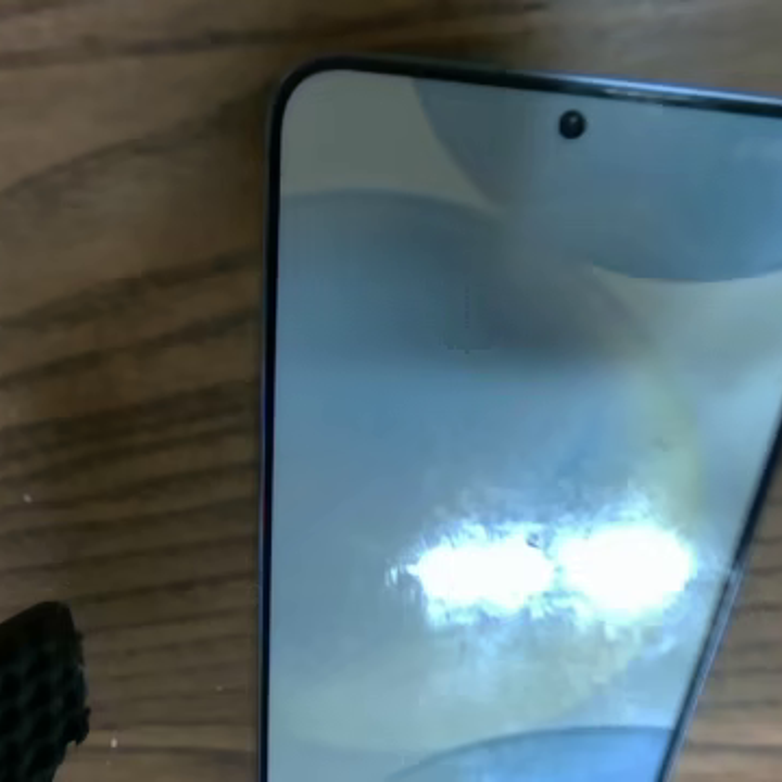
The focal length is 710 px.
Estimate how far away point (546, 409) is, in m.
0.101
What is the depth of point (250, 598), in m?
0.127
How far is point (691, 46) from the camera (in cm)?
8.8
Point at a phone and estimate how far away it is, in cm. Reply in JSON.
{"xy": [557, 248], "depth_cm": 9.2}
